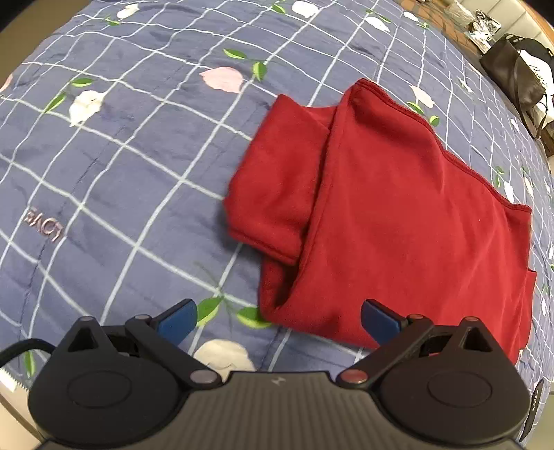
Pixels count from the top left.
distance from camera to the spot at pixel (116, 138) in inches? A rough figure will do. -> 8 in
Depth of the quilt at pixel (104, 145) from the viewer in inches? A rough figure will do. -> 8 in
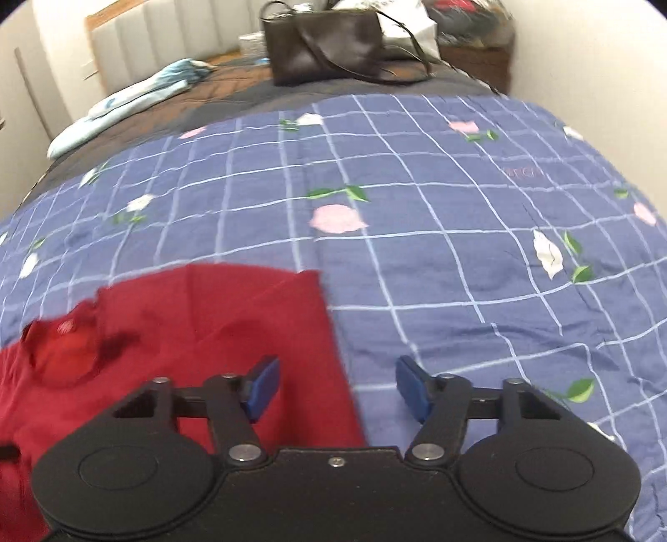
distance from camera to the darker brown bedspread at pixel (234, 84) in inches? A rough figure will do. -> 31 in
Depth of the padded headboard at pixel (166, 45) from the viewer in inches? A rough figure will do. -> 38 in
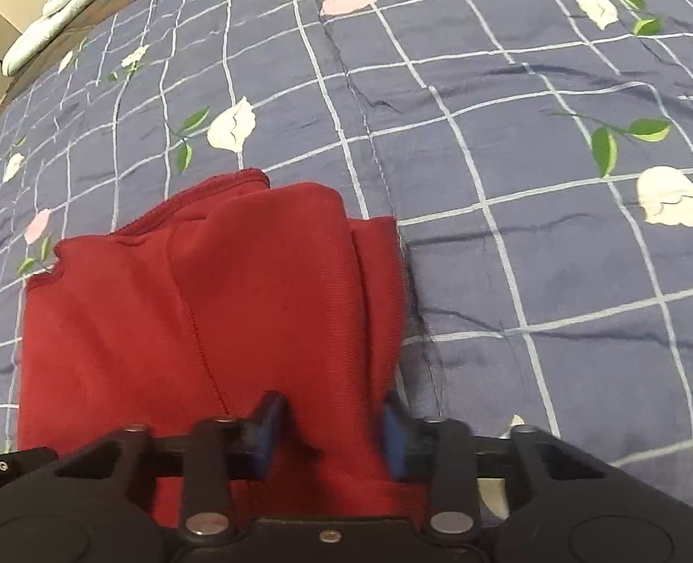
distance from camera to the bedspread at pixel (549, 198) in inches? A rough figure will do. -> 8 in
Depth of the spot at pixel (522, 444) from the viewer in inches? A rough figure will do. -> 3 in
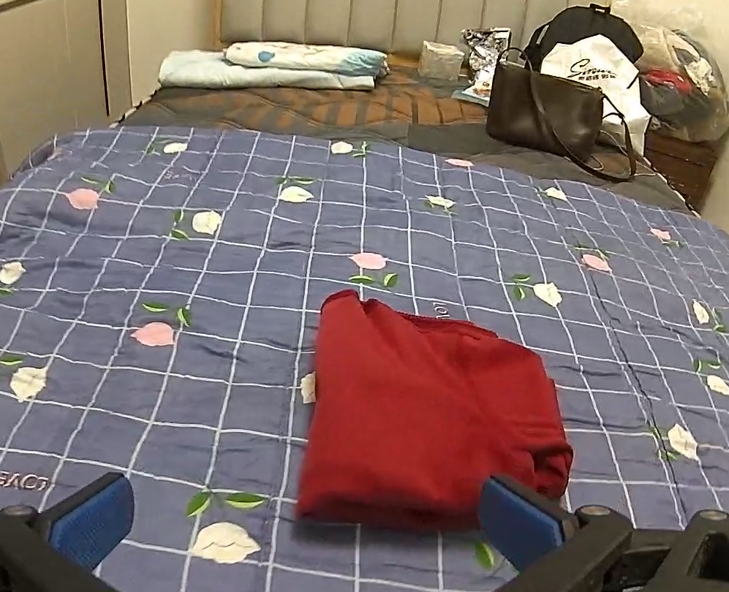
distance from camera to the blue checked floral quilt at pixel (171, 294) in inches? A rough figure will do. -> 26 in
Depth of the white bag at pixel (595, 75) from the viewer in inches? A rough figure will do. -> 59 in
